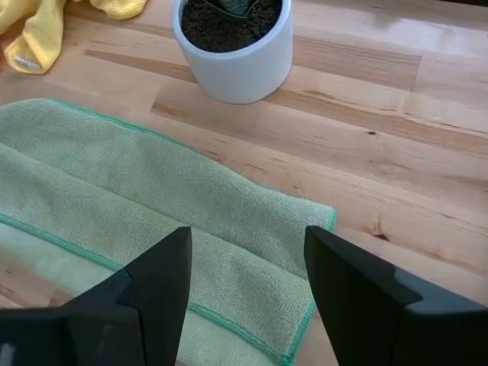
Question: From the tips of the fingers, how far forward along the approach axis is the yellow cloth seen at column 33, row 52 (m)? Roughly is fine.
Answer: That'd be 0.31 metres.

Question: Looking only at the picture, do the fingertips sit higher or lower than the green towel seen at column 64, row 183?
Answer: The fingertips are lower in the picture.

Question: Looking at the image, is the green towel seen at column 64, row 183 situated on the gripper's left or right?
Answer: Going by the photo, left.

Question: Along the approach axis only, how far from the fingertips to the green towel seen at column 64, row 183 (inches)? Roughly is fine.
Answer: 9 inches more.

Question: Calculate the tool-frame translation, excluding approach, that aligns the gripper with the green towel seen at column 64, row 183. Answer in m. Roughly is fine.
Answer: Aligning the claw with the green towel seen at column 64, row 183 in the gripper's frame takes 0.17 metres left and 0.06 metres down.

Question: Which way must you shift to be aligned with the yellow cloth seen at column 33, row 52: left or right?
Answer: From what I can see, left.

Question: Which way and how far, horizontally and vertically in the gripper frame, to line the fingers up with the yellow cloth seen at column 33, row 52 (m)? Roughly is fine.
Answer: The gripper should go 0.23 metres left and 0.07 metres up.

